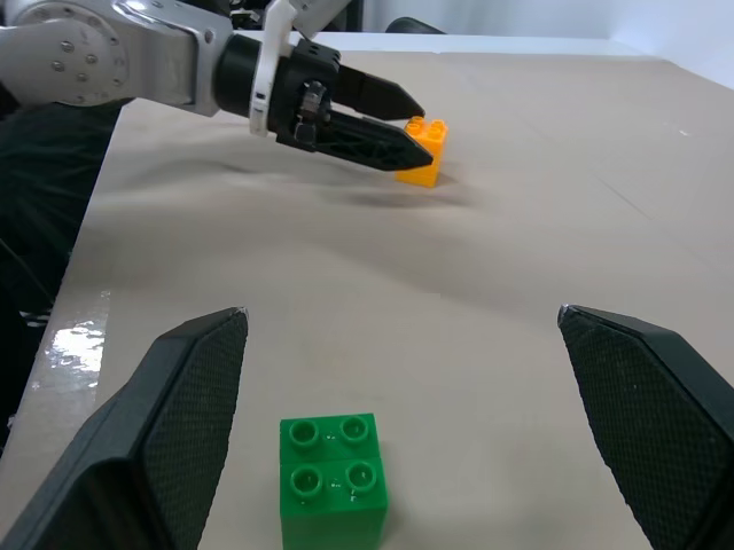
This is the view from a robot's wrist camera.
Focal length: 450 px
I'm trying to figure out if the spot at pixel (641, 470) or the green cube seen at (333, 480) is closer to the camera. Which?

spot at pixel (641, 470)

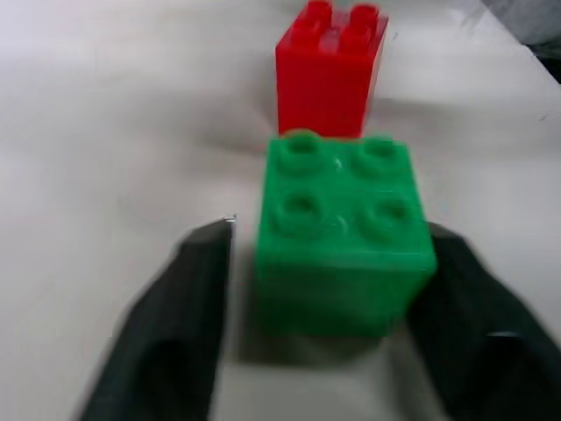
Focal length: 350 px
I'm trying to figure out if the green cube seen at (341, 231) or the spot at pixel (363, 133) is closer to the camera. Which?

green cube seen at (341, 231)

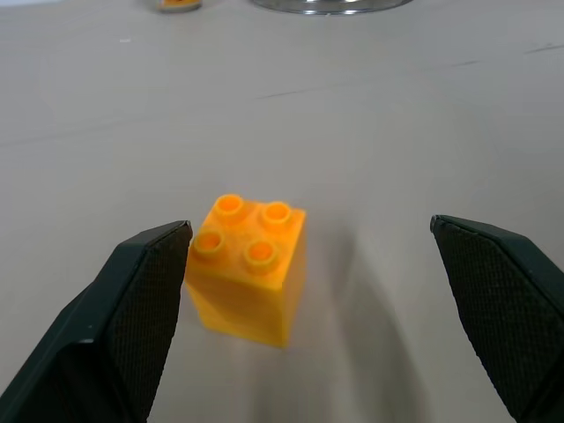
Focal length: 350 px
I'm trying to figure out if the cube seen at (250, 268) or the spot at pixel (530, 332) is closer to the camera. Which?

spot at pixel (530, 332)

